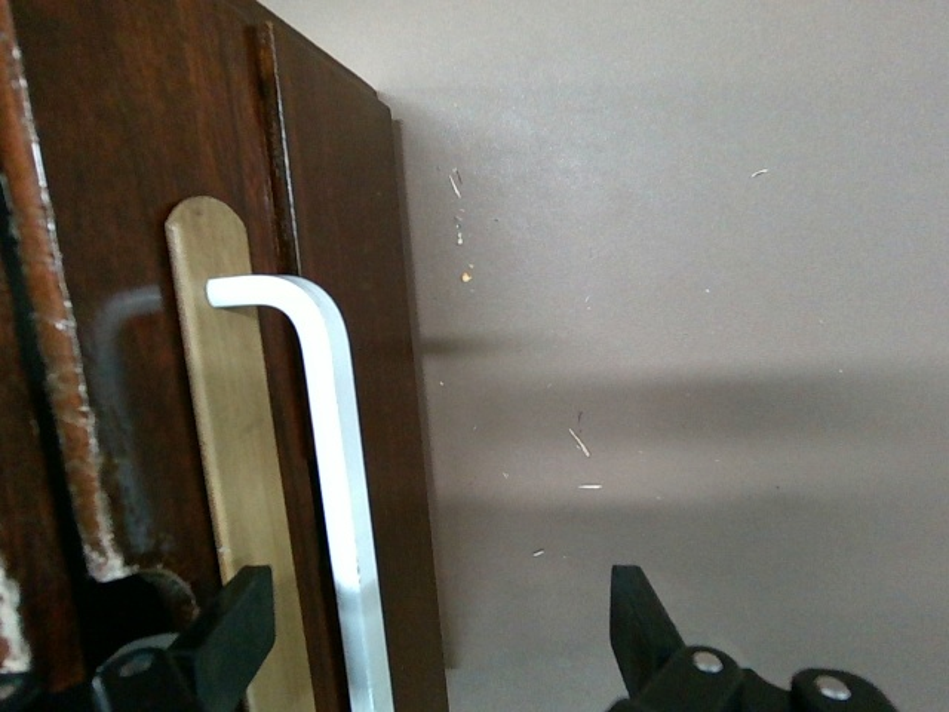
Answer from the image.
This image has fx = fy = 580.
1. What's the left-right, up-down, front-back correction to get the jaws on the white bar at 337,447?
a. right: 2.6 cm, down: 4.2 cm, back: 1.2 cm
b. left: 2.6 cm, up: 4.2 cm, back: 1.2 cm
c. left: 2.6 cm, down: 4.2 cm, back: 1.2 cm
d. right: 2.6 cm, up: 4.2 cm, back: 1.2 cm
b
